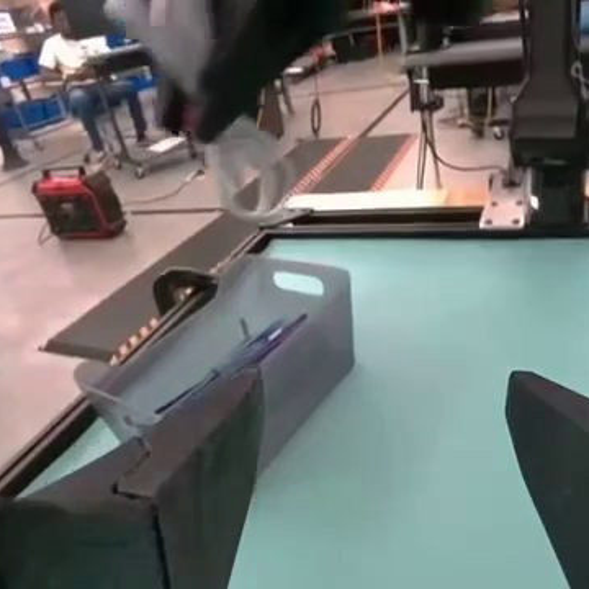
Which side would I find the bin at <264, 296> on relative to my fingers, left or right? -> Left.
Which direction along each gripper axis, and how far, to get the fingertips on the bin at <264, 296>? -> Left: 8.5 cm, down: 11.7 cm, forward: 38.8 cm.
